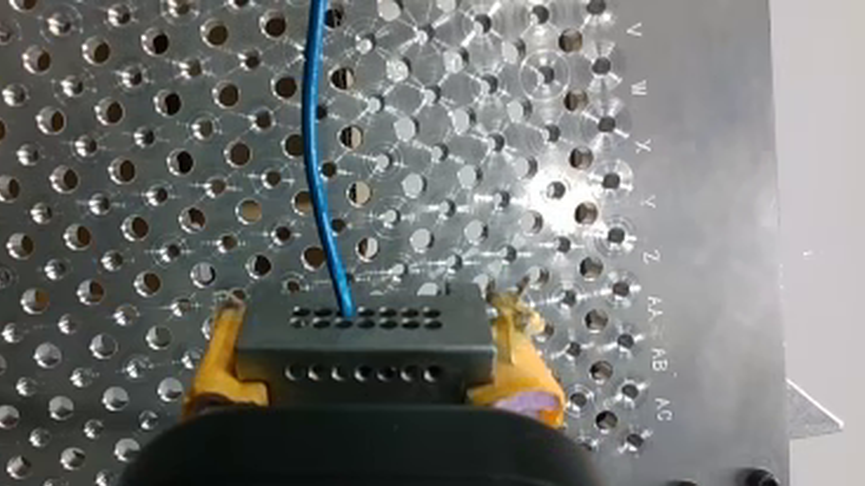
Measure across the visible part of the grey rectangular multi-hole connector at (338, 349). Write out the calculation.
Actual size ≈ 4.3 cm
Endpoints: (239, 354), (491, 342)
Apparent size = √((491 - 239)² + (354 - 342)²) = 252 px
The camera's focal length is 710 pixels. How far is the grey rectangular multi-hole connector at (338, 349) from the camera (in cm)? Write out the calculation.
Depth = focal length × actual size / apparent size = 710 × 4.3 / 252 = 12.1 cm
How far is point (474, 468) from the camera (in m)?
0.08
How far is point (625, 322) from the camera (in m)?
0.28
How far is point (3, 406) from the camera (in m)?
0.27
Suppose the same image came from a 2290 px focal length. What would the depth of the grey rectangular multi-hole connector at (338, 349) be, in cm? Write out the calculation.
Depth = focal length × actual size / apparent size = 2290 × 4.3 / 252 = 39.1 cm
